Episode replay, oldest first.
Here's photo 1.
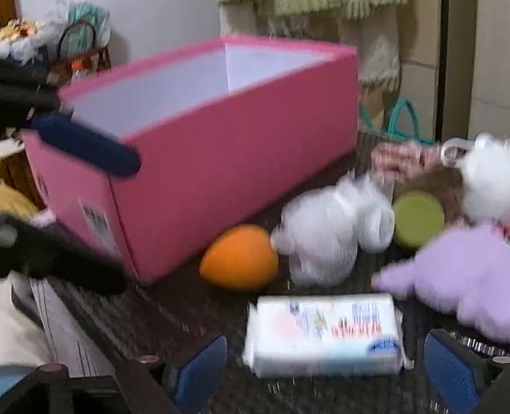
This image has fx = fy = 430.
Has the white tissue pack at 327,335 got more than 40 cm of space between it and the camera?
no
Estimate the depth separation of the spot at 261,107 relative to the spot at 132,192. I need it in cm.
My estimate is 5.9 cm.
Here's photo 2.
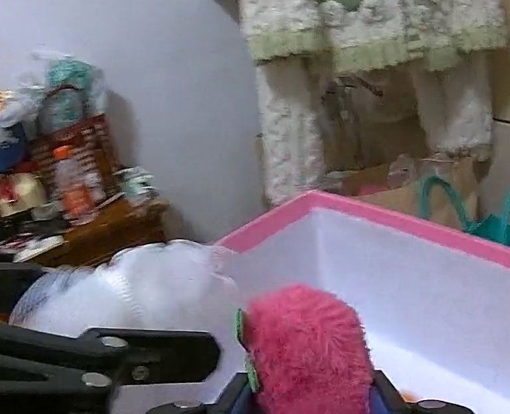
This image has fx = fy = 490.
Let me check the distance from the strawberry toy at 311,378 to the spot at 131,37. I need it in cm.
They're about 132.9 cm apart.
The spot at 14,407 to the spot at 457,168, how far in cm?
Somewhere around 110.0 cm.
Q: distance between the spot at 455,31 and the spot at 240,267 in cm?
Estimated: 83.6 cm.
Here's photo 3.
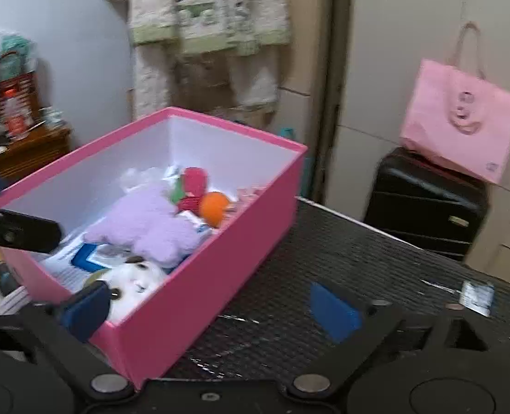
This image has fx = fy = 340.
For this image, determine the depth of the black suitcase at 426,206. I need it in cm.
Somewhere near 85.3 cm.
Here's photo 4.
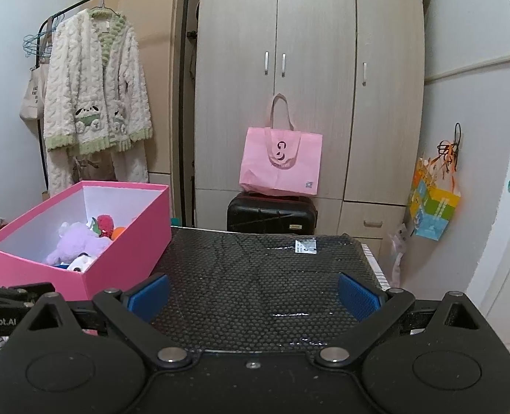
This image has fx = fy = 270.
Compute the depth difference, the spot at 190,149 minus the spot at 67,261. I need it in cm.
99.6 cm, approximately.
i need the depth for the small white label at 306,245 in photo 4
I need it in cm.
It's about 51.3 cm away.
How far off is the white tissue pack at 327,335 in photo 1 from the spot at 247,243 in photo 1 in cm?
Best guess: 8.3 cm.
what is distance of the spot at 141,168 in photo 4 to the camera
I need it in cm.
The camera is 135.2 cm from the spot at 141,168 in photo 4.
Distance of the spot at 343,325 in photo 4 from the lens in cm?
Approximately 32.4 cm.
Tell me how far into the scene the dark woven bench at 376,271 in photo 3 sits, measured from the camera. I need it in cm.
About 38.6 cm from the camera.
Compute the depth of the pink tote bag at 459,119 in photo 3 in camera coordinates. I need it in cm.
Maybe 79.2 cm.
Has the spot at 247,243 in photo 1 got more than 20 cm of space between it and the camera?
yes
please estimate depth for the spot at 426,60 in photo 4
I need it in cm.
Close to 100.4 cm.
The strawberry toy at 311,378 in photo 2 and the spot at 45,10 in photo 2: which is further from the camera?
Looks like the spot at 45,10 in photo 2.
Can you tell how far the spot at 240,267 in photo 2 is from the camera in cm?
About 30.9 cm.
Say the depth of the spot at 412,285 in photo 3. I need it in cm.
Close to 36.9 cm.
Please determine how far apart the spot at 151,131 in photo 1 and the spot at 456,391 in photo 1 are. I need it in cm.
approx 24.0 cm
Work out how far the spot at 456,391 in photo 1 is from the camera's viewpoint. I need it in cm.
About 9.7 cm from the camera.
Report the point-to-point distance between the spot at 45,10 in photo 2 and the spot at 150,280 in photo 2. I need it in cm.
Somewhere around 123.3 cm.
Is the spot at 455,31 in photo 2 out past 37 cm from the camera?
yes
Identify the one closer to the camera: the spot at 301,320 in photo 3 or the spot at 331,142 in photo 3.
The spot at 301,320 in photo 3 is nearer the lens.
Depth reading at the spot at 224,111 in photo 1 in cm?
Around 32.0 cm.
